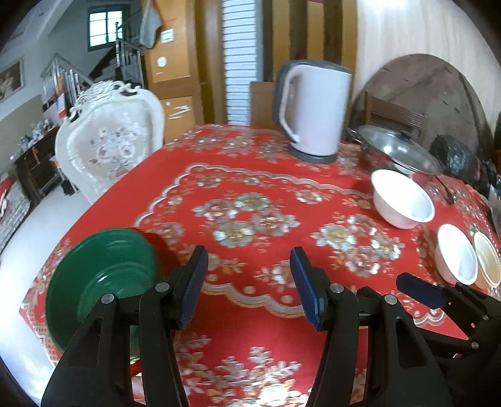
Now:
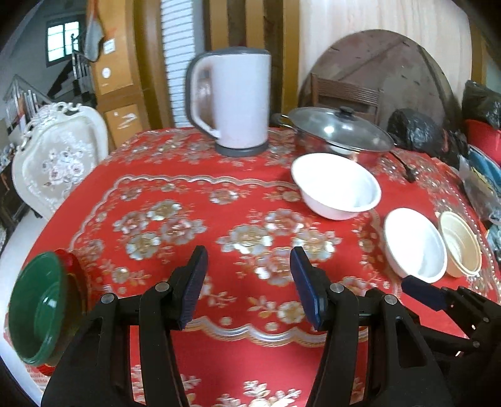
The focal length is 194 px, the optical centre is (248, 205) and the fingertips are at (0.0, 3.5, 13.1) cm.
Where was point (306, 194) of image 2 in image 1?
[385, 203]
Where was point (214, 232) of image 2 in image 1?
[307, 227]
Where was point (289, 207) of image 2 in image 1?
[364, 213]
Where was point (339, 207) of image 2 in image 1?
[409, 216]
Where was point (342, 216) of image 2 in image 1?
[406, 225]
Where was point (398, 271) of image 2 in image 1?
[444, 275]
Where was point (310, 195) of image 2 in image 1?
[389, 205]
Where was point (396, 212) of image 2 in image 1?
[445, 227]
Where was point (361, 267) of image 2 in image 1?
[418, 268]
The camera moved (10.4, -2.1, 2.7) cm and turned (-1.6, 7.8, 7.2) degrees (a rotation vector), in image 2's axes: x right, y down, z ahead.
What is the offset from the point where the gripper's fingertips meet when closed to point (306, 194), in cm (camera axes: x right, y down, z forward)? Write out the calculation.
Same point in image 1: (385, 203)
Lens distortion: too large to triangulate
Depth ≈ 26.1 cm
Right of the camera ≈ 8.1 cm
Down from the camera ≈ -1.5 cm
From the fingertips = (right, down, depth) - fingertips = (8.1, -1.5, 26.1) - (0.0, 3.5, 13.1) = (8.1, -5.0, 13.0) cm
Is that point where the fingertips would close? no
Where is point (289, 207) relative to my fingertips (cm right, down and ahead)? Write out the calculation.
Same point in image 1: (364, 213)
Lens distortion: too large to triangulate
Depth ≈ 31.2 cm
Right of the camera ≈ 6.8 cm
Down from the camera ≈ 0.3 cm
From the fingertips = (right, down, depth) - fingertips = (6.8, 0.3, 31.2) - (0.0, 3.5, 13.1) = (6.8, -3.2, 18.1) cm
Is that point where the fingertips would close? no
